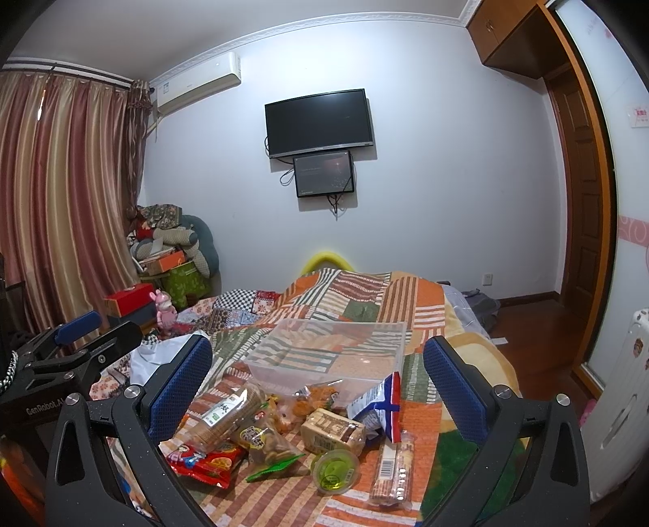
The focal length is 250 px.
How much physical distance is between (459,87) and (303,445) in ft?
7.197

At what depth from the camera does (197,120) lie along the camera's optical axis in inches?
66.46

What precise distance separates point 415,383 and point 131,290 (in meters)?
1.346

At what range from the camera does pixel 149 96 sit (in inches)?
62.52

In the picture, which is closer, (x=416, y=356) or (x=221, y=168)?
(x=416, y=356)

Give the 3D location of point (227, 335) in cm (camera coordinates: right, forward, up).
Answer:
(-25.3, 65.5, -18.5)

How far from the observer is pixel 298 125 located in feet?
5.024

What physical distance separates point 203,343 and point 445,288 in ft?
3.016

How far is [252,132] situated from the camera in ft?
5.442

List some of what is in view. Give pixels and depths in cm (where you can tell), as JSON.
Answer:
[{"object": "cracker pack", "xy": [332, 431], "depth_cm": 25.1}, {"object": "blue-white bag", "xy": [379, 408], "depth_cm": 26.0}, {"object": "clear bin", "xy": [329, 354]}, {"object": "wooden floor", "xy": [540, 324]}, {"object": "jelly cup", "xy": [336, 470], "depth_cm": 20.9}]

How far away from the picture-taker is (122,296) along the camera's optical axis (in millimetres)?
973

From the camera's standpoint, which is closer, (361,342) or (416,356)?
(416,356)

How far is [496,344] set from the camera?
1255 millimetres

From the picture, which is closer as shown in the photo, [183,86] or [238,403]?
[238,403]

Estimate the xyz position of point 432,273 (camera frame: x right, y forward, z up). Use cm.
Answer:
(85.1, 172.7, -3.0)

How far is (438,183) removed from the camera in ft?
5.058

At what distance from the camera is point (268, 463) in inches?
8.88

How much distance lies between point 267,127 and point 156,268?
1274 millimetres
